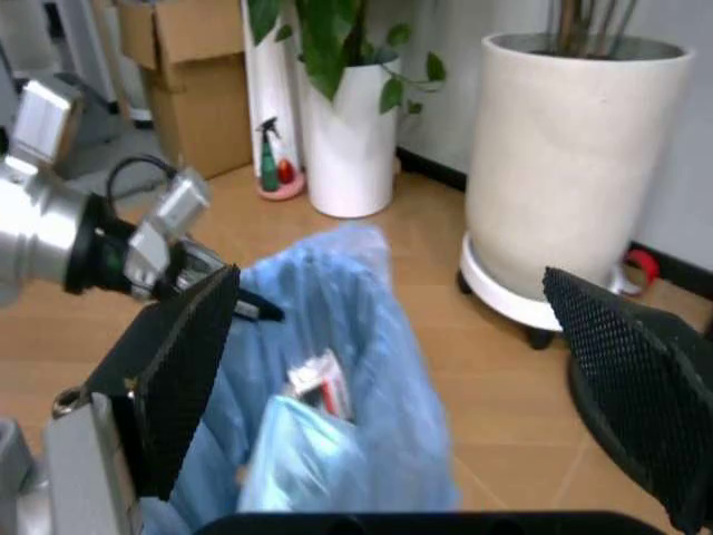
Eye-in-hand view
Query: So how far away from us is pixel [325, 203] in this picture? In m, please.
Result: about 1.390 m
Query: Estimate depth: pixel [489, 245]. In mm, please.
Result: about 882 mm
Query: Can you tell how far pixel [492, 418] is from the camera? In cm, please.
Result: about 77.2 cm
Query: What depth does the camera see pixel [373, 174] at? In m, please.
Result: about 1.338 m
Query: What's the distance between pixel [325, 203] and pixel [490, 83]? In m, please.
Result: about 0.731 m
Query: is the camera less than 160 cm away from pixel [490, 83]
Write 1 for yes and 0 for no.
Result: 1
